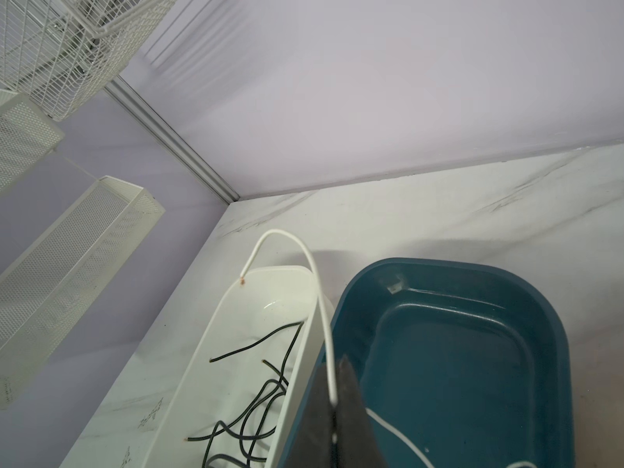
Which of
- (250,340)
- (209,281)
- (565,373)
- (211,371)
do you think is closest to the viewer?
(565,373)

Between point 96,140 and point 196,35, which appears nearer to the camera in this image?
point 196,35

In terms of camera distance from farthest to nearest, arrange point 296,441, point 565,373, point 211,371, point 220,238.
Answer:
1. point 220,238
2. point 211,371
3. point 565,373
4. point 296,441

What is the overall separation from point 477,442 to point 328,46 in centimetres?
40.3

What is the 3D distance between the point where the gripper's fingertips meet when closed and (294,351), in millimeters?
250

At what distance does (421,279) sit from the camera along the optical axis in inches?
9.43

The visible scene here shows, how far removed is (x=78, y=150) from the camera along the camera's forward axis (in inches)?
20.89

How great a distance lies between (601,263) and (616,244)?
0.069 feet

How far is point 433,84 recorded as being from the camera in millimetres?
304

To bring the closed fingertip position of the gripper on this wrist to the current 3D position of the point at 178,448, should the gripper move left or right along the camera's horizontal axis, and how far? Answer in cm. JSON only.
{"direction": "left", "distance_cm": 15.0}

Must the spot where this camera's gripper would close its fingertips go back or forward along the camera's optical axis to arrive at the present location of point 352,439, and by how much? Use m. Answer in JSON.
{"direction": "back", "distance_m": 0.033}

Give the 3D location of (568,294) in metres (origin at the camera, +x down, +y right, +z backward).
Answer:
(0.047, 0.212, -0.202)

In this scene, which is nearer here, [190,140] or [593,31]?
[593,31]

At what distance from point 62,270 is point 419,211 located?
23.90 inches

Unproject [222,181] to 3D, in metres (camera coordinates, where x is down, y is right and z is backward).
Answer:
(-0.134, -0.238, -0.721)

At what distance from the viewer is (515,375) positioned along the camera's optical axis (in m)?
0.19

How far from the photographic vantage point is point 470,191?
12.20 inches

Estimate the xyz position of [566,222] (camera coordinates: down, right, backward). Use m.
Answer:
(-0.010, 0.242, -0.230)

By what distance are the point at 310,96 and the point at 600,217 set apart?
1.200 ft

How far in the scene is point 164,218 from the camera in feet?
2.11

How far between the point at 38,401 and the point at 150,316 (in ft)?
0.63

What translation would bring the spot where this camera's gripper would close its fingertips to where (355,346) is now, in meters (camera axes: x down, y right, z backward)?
(0.054, 0.036, -0.159)

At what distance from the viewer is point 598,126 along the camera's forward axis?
262 millimetres

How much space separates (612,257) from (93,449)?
0.71m

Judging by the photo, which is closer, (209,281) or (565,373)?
(565,373)

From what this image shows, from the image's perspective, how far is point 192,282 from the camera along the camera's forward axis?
22.96 inches

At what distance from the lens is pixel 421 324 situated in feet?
0.83
